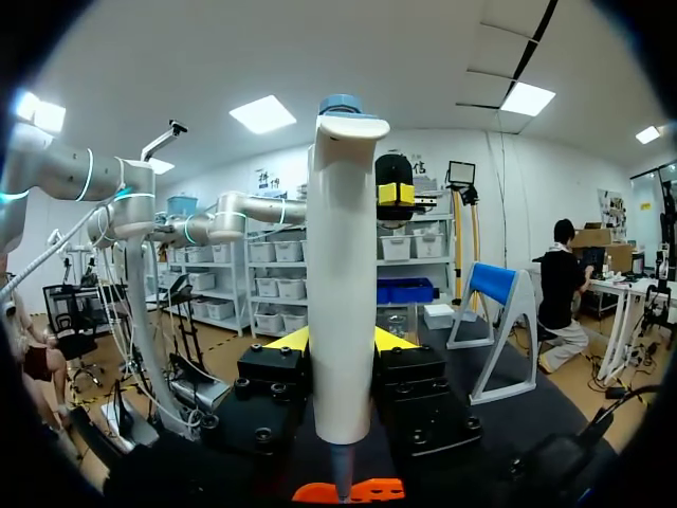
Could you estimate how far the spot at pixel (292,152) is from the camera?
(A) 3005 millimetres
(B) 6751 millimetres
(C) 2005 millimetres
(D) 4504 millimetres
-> A
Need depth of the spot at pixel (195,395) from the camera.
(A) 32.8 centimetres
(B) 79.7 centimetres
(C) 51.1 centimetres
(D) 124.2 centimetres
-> B
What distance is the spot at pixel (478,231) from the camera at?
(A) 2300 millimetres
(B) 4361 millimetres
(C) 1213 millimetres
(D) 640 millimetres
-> A
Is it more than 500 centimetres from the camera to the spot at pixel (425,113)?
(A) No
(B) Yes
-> A
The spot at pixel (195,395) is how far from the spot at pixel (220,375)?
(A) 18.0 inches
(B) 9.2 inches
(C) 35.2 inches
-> C
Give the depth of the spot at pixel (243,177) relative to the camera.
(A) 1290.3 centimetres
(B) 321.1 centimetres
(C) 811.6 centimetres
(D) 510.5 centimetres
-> B
